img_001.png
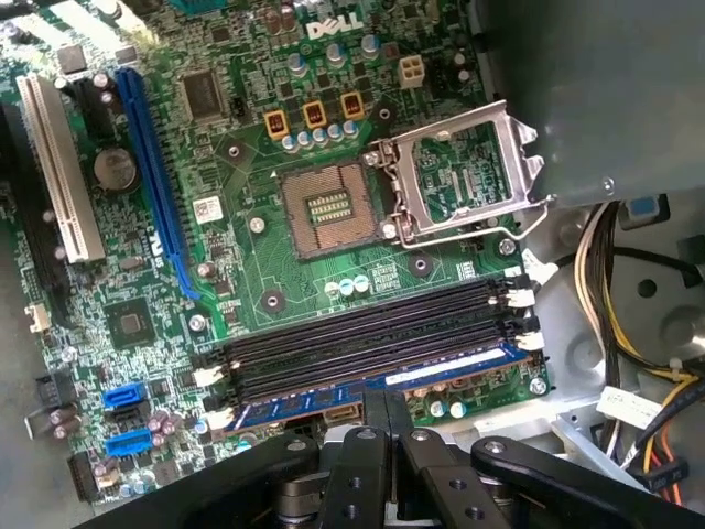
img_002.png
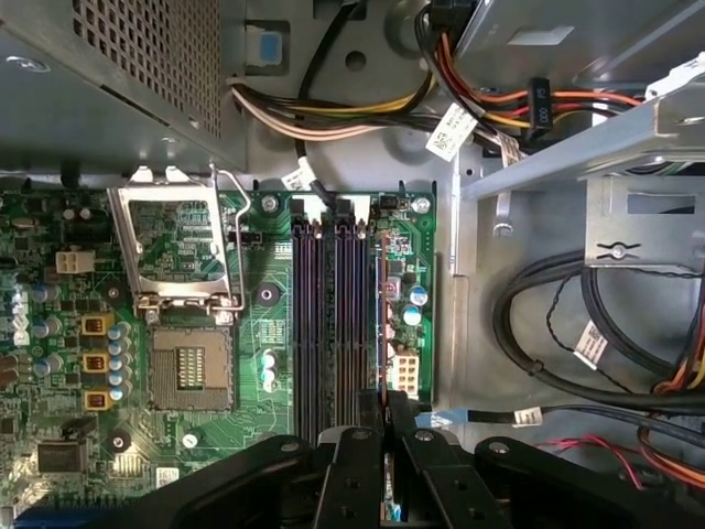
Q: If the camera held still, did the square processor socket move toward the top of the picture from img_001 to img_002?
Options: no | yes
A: no
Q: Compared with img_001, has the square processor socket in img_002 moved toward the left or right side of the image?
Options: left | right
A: left
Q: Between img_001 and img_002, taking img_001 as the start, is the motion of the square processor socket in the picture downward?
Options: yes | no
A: yes
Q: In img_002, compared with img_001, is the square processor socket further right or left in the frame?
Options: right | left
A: left
